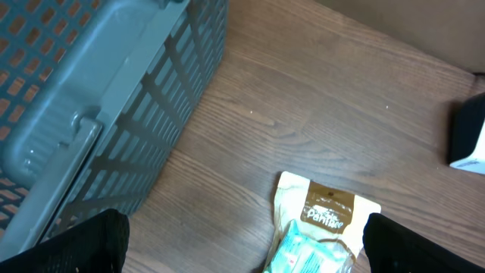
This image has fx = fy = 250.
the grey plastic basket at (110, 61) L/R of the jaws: Left
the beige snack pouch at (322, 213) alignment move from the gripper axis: 11.4 cm right and 18.3 cm down
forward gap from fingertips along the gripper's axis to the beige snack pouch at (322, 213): 20.0 cm
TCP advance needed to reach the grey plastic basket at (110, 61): 37.0 cm
